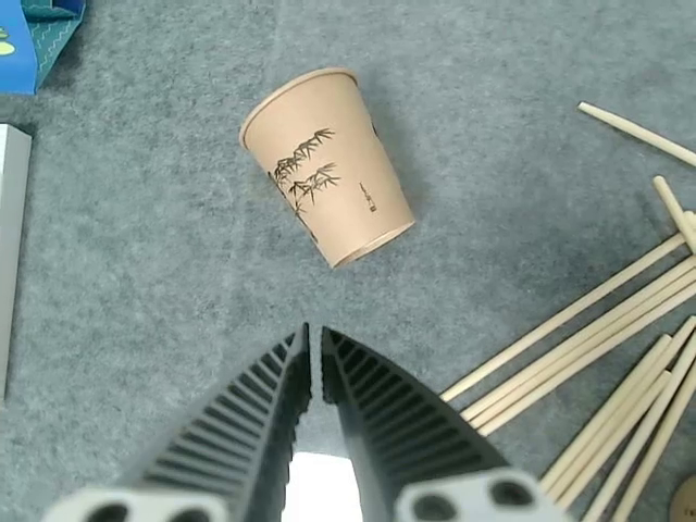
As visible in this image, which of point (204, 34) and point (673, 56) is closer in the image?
point (673, 56)

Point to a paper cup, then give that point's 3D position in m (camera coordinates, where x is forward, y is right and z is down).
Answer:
[326, 163], at (0.244, -0.010, -0.049)

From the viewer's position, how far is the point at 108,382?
0.310m

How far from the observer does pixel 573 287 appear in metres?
0.278

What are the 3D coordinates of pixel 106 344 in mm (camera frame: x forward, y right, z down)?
(314, -153, 52)

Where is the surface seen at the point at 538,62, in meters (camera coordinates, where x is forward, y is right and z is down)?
(0.299, 0.117, -0.121)

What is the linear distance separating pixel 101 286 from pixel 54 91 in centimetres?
14.6

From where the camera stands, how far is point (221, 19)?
0.336 m

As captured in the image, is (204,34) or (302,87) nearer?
(302,87)

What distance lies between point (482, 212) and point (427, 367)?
96 mm

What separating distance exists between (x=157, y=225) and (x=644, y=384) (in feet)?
0.986

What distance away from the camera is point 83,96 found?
0.344 metres

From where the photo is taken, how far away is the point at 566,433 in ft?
0.876

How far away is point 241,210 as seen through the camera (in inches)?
12.36

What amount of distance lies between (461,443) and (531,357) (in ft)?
0.682

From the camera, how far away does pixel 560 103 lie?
11.56 inches

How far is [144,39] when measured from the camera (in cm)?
34.3

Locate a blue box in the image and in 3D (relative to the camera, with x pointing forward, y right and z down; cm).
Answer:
(28, 37), at (31.1, -20.2, -14.3)

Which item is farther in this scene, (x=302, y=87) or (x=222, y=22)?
(x=222, y=22)
